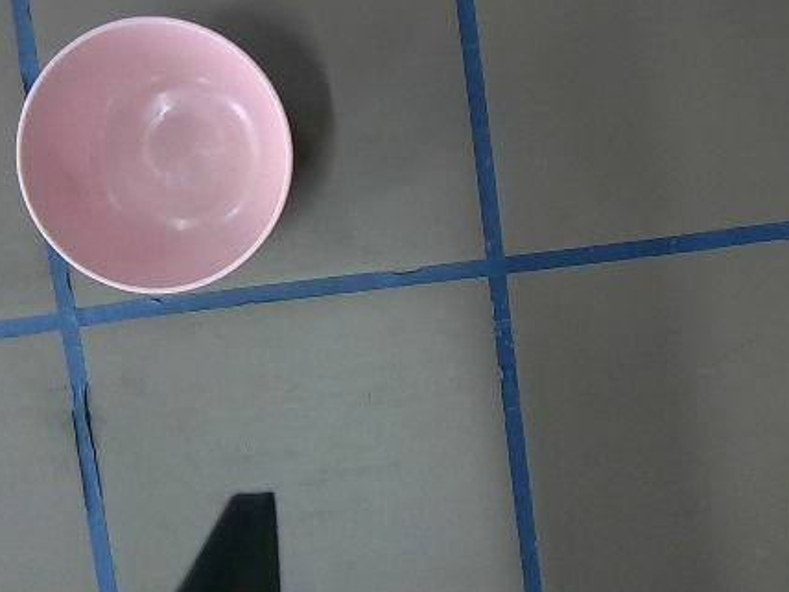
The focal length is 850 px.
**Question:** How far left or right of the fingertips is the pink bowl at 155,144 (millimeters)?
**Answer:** Left 181 mm.

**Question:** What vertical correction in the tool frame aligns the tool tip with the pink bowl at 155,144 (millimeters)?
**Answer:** Up 57 mm.

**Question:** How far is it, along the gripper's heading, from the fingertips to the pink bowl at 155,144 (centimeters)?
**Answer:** Approximately 31.0 cm.

